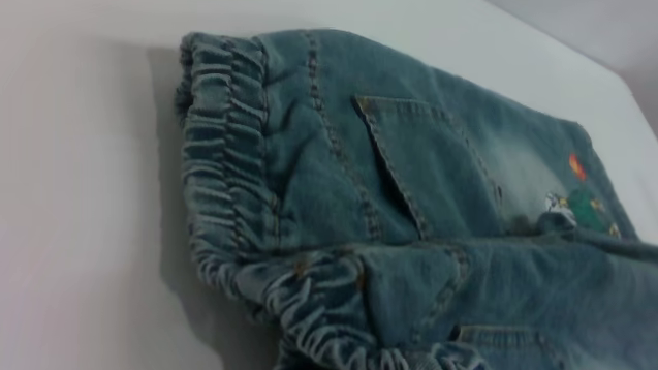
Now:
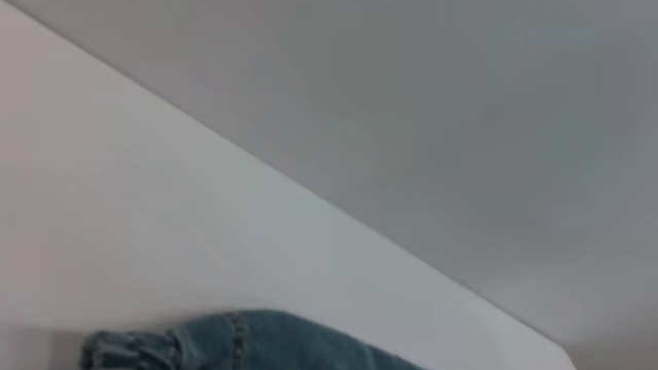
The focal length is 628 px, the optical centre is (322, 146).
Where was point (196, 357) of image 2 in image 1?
[280, 61]
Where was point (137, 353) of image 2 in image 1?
[231, 53]
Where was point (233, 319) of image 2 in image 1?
[307, 34]
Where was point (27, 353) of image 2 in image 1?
[136, 64]
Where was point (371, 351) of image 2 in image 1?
[433, 71]
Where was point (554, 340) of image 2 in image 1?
[609, 70]
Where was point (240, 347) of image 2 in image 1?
[314, 59]
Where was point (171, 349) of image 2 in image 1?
[259, 53]
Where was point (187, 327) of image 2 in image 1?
[268, 36]
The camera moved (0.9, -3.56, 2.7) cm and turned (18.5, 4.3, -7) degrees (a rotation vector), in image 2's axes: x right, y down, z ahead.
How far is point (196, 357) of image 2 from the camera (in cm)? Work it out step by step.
Same point in image 1: (280, 61)
Lens distortion: small
Without the rotation = (280, 61) rotated by (-18.5, -4.3, 7) degrees = (230, 258)
Disparity in y = 258 - 357 = -99 px
Pixels from centre = 258 - 146 = 112 px
Depth = (focal length * move down - pixels from centre * move ahead) / disparity = (628 * (-3.56) - 112 * 2.7) / (-99) = (-2235.68 - 302.4) / (-99) = -2538.08 / (-99) = 25.6 cm
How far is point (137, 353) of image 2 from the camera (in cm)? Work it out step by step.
Same point in image 1: (231, 53)
Lens distortion: small
Without the rotation = (231, 53) rotated by (-18.5, -4.3, 7) degrees = (181, 244)
Disparity in y = 244 - 353 = -109 px
Pixels from centre = 244 - 146 = 98 px
Depth = (focal length * move down - pixels from centre * move ahead) / disparity = (628 * (-3.56) - 98 * 2.7) / (-109) = (-2235.68 - 264.6) / (-109) = -2500.28 / (-109) = 22.9 cm
